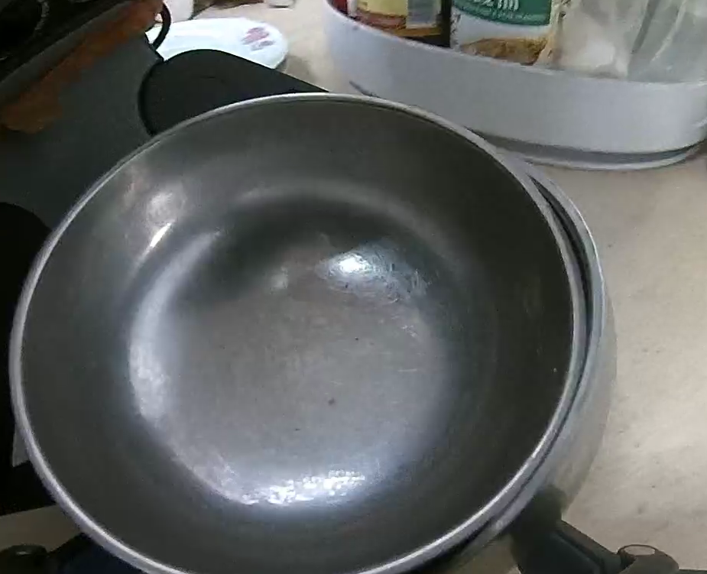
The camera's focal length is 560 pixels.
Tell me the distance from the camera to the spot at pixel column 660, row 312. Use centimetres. 23.3
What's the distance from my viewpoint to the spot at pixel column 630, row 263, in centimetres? 25.6
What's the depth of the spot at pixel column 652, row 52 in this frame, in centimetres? 29.4
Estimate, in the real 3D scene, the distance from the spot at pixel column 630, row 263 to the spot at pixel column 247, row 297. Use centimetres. 19.7
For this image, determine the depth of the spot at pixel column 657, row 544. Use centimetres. 16.1
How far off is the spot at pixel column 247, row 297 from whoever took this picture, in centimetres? 14.5
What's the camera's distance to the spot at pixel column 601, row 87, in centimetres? 26.5
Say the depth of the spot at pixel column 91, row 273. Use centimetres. 12.3
